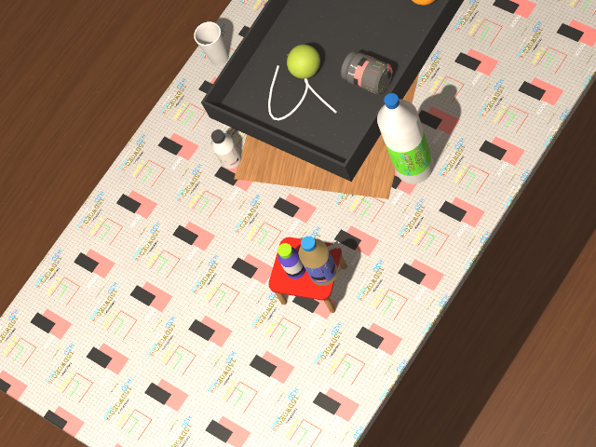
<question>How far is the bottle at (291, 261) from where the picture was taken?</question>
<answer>about 3.32 m</answer>
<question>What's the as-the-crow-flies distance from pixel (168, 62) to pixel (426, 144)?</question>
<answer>about 1.35 m</answer>
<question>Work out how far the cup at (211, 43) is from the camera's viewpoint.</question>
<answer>about 3.68 m</answer>
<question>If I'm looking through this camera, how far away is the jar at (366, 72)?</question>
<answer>about 3.59 m</answer>
